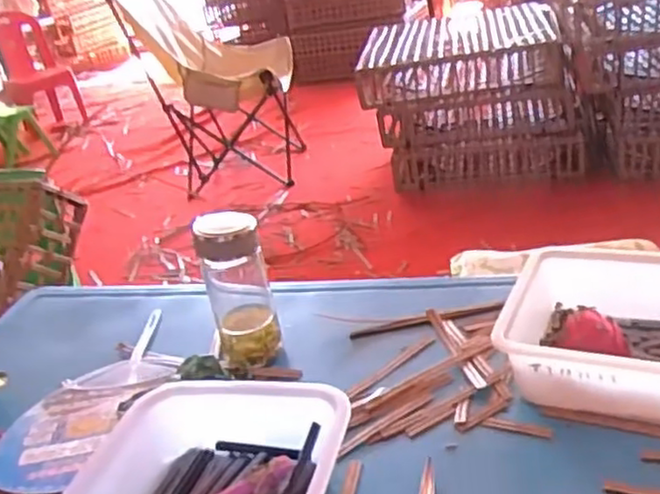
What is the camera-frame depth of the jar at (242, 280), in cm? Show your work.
Opposite edges: (220, 211), (254, 367)
Actual size across the view ≈ 17.0 cm
Size in pixels = √((254 - 220)² + (367 - 211)²) = 160 px
Focal length ≈ 700 px
Depth = focal length × actual size / size in pixels = 700 × 17.0 / 160 = 74.4 cm
